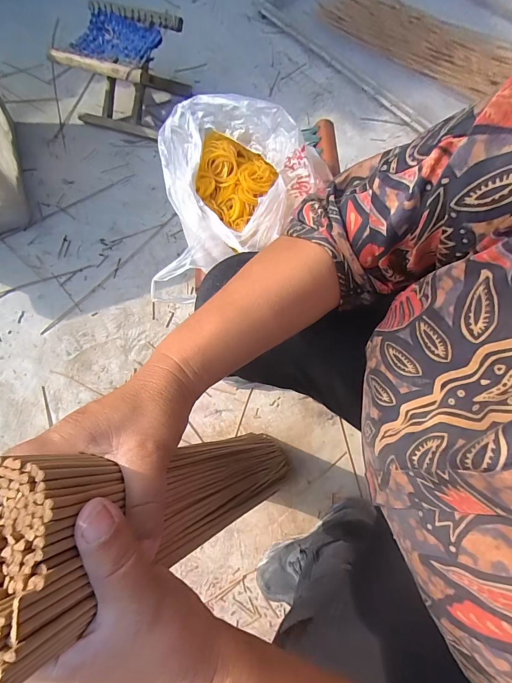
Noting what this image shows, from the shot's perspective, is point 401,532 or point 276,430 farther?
point 276,430

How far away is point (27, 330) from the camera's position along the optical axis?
0.81m

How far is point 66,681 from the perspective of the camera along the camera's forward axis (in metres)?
0.13

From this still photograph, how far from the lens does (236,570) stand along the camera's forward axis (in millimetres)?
659

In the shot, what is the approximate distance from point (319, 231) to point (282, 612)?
716mm

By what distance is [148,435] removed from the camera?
0.18 metres

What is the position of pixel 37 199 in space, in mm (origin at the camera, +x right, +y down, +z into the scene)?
(-616, -398, 917)

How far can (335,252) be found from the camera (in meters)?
0.26

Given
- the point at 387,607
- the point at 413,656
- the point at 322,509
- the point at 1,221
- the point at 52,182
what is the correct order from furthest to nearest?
1. the point at 52,182
2. the point at 1,221
3. the point at 322,509
4. the point at 387,607
5. the point at 413,656

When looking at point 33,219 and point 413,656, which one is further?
point 33,219

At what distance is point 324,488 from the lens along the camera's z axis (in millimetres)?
709

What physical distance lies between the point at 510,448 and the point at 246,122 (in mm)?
541

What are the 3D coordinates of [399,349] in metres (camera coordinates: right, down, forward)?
(0.094, 0.005, 0.226)

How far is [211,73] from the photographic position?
41.75 inches

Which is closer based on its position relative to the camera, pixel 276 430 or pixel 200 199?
pixel 200 199

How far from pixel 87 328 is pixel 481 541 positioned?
84.4 cm

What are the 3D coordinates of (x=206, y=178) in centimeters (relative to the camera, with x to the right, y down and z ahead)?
(-7.9, -25.5, 52.7)

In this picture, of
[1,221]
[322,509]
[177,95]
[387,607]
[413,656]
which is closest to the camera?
[413,656]

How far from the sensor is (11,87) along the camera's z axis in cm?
106.2

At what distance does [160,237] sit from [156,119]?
1.338 ft

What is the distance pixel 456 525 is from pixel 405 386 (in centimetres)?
8.0

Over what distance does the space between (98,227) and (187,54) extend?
0.63 m

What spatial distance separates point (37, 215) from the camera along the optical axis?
35.56 inches
